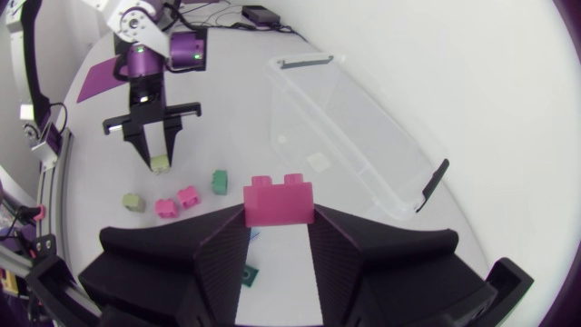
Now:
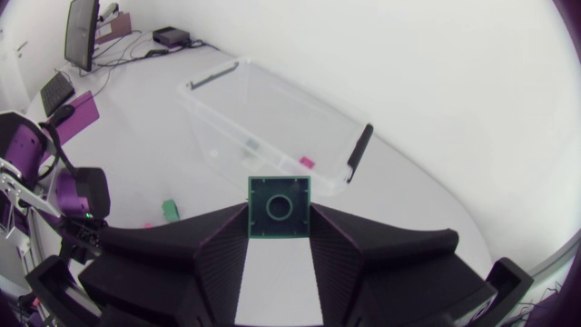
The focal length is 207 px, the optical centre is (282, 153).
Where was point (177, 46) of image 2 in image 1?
[265, 26]
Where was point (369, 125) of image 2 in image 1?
[446, 160]
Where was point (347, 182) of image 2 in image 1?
[416, 211]
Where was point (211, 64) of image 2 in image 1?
[296, 52]
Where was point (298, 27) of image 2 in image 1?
[392, 42]
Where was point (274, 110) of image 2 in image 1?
[350, 116]
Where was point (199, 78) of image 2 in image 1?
[291, 60]
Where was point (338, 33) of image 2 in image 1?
[430, 59]
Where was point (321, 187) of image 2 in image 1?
[395, 207]
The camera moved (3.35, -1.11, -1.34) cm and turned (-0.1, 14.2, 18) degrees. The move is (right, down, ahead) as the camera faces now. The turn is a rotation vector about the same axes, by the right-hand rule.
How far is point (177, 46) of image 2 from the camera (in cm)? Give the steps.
In image 1: (265, 26)
Lens distortion: too large to triangulate
Depth ≈ 78.9 cm
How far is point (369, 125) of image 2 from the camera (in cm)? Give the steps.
In image 1: (446, 160)
Lens distortion: too large to triangulate
Depth ≈ 28.9 cm
